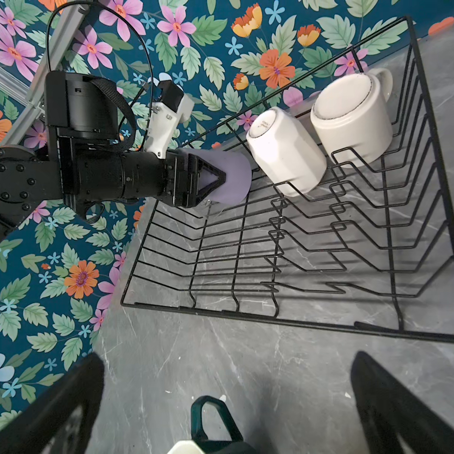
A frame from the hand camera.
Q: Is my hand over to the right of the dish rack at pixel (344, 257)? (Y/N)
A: N.
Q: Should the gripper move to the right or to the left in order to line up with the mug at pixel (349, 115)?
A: Right.
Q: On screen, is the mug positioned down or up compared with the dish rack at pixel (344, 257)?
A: Up.
